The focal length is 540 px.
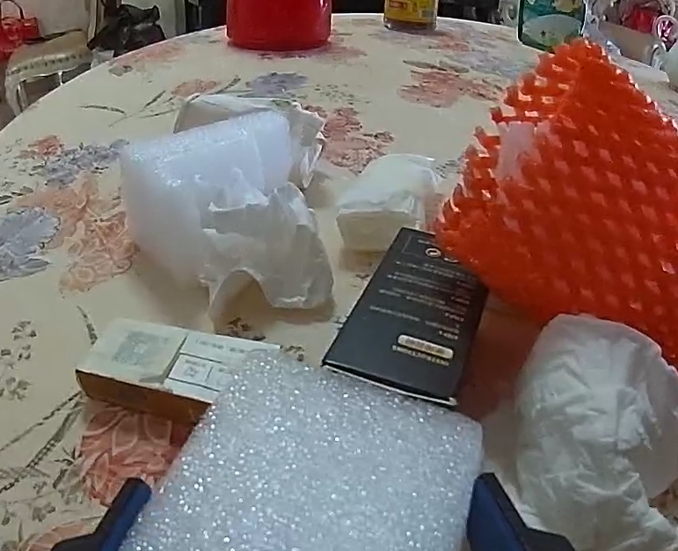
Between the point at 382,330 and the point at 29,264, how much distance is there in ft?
0.635

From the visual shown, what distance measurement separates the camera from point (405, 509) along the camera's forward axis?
10.0cm

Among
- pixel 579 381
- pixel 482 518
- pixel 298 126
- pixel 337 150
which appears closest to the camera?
pixel 482 518

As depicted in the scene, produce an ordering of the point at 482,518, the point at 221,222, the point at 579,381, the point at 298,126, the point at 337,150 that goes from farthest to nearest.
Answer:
the point at 337,150
the point at 298,126
the point at 221,222
the point at 579,381
the point at 482,518

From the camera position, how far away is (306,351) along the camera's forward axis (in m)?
0.206

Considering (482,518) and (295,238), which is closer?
(482,518)

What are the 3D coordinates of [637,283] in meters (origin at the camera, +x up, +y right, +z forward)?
(0.000, 0.091, 0.148)

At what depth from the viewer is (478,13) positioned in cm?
256.6

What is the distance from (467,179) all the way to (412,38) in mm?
705

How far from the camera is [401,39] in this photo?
2.490 ft

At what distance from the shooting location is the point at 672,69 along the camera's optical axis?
31.31 inches

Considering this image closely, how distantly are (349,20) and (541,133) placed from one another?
0.853 meters

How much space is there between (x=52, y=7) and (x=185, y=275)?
3.959 m

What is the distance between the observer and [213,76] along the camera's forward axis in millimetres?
535

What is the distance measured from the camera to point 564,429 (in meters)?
0.131

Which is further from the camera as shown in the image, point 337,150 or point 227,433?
point 337,150

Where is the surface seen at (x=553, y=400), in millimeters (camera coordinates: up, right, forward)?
(-32, 59, 137)

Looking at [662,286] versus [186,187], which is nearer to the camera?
[662,286]

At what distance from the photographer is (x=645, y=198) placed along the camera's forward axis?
0.470ft

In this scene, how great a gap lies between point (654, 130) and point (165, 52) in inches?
25.49

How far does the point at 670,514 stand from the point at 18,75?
290.4 centimetres

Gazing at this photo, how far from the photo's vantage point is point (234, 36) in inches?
25.76

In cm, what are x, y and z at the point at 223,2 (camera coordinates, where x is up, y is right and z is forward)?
(118.3, -46.8, 208.0)
